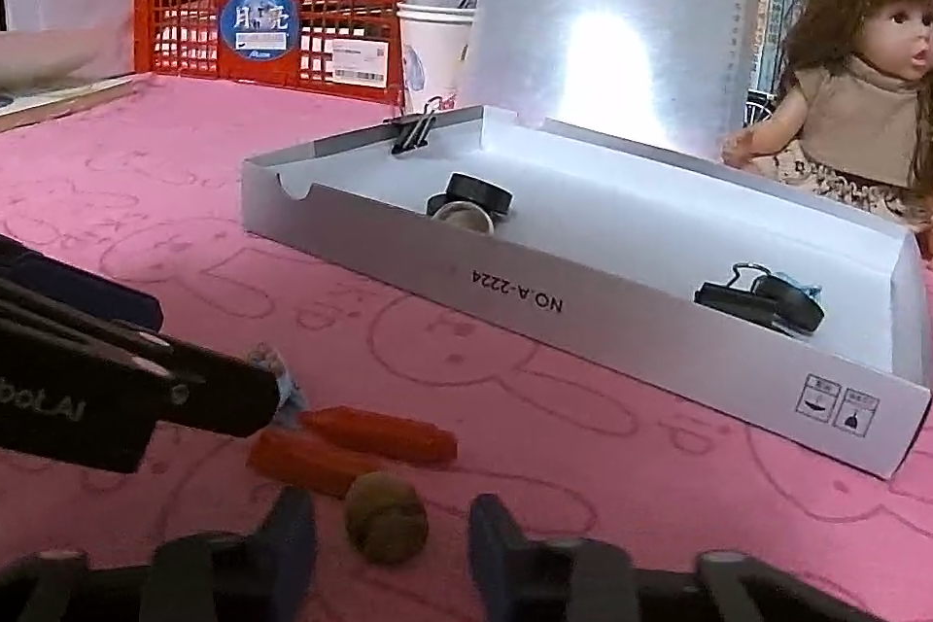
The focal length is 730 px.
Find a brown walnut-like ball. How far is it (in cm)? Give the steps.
Location: (386, 517)
Endpoints: (370, 473), (400, 563)
Span in pixels = √((400 - 370)² + (563 - 473)²) = 95 px
True span ≈ 2.3 cm
Distance from the camera = focal length × true span / span in pixels = 730 × 2.3 / 95 = 17.7 cm
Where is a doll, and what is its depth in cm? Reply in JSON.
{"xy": [882, 122], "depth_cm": 40.8}
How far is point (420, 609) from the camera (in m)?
0.16
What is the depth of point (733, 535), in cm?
18.1
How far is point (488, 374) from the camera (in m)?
0.25
